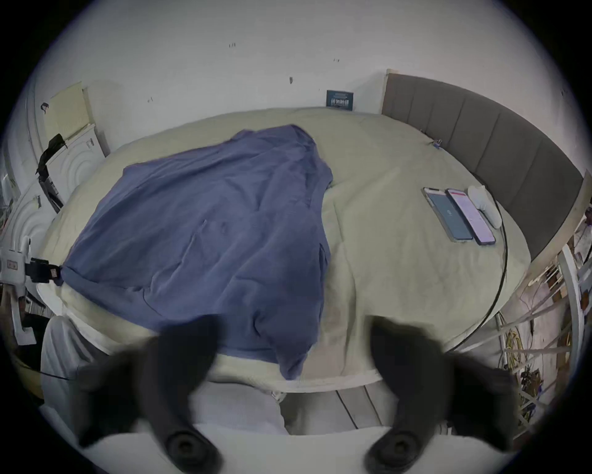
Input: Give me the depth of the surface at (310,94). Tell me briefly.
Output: Close to 845 millimetres.
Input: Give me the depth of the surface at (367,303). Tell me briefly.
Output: Close to 172 millimetres.
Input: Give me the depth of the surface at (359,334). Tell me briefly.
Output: Close to 154 millimetres.
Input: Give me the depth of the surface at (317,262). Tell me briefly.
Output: Close to 210 millimetres.
